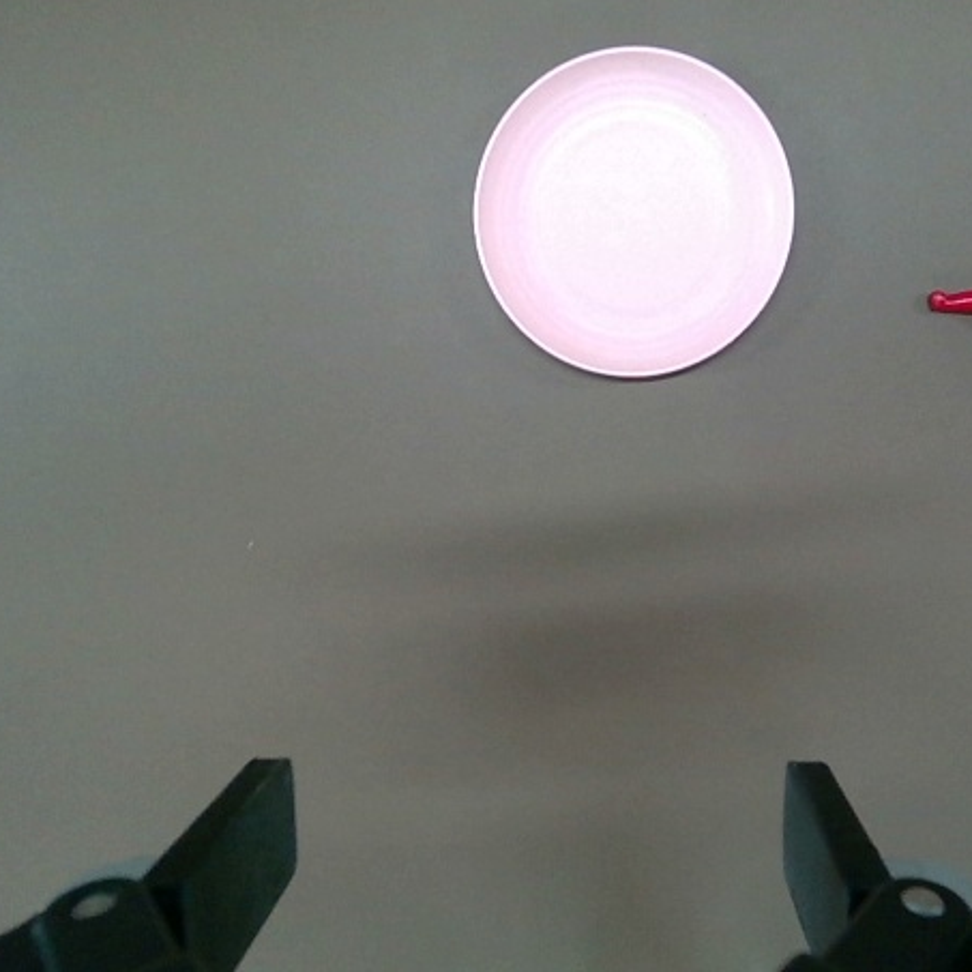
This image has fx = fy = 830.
Side to side, the width of the pink plate at pixel column 634, row 198 is about 0.19 metres.
From the viewpoint of this photo, the pink plate at pixel column 634, row 198 is 0.52 metres away.
